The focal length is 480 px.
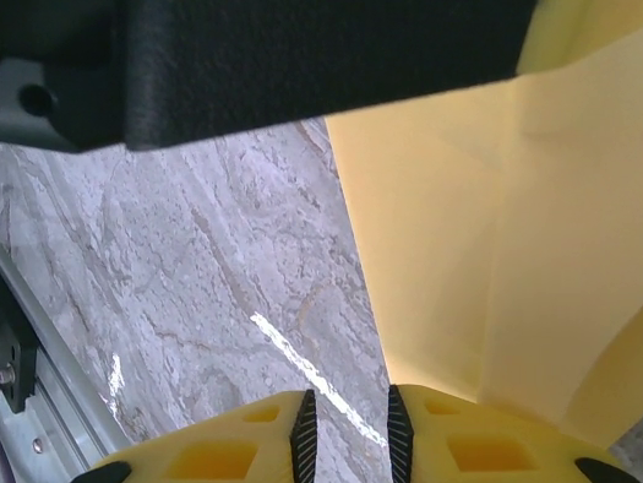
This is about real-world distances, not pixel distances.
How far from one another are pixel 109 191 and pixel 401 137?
0.150 m

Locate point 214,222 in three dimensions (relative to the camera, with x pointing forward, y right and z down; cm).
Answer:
(15.9, -3.5, -0.6)

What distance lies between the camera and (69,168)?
0.235 m

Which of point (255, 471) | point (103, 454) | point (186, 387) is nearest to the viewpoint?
point (255, 471)

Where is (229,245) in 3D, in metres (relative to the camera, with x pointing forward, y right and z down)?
(0.155, -0.029, 0.001)

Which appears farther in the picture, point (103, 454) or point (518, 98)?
point (103, 454)

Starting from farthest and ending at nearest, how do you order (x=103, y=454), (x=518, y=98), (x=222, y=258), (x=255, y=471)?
(x=103, y=454), (x=222, y=258), (x=518, y=98), (x=255, y=471)

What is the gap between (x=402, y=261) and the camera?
0.362 ft

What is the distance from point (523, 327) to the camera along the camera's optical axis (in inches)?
3.65

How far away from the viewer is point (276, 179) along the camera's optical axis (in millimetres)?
135

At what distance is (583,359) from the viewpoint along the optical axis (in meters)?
0.086

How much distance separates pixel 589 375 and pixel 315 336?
0.071 metres

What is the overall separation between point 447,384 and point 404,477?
0.029 meters

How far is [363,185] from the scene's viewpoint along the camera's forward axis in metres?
0.115

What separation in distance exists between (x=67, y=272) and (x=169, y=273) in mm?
104

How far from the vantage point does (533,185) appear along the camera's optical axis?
0.087 metres

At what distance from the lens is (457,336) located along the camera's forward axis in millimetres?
103

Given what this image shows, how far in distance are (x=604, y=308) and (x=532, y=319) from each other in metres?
0.013

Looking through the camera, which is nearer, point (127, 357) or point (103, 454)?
point (127, 357)

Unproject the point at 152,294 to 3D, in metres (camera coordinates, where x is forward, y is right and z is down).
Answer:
(0.195, -0.067, 0.021)

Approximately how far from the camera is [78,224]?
0.237 metres

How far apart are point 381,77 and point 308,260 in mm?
94

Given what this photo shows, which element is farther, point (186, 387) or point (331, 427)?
point (186, 387)
